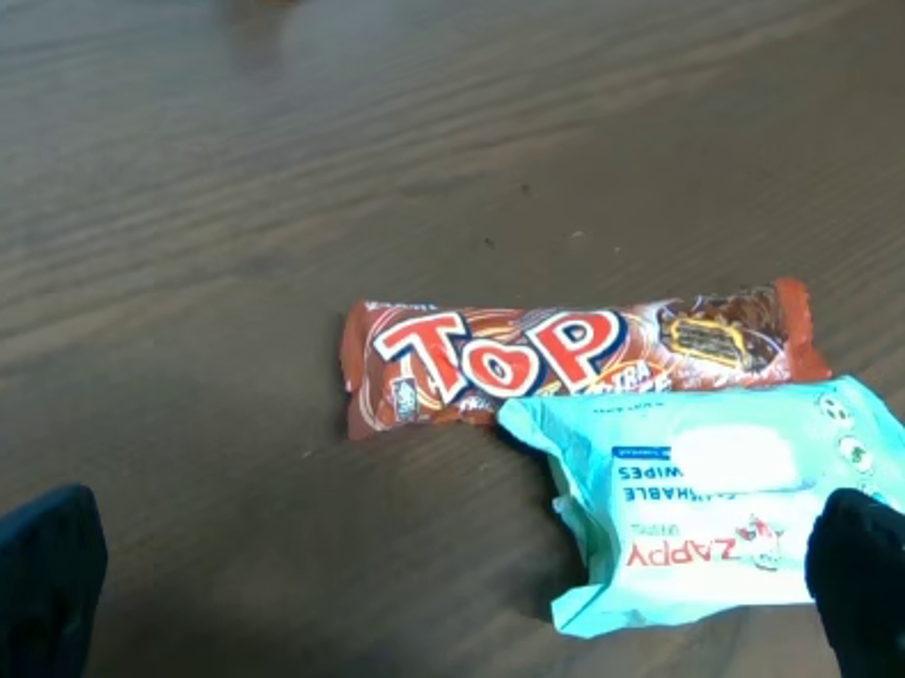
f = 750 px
In the left-right direction, the red Top chocolate bar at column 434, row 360 is displaced from the claw by 0.5 cm to the left.
The Euclidean distance from the gripper fingertips to the green wipes pack is 13.7 cm.
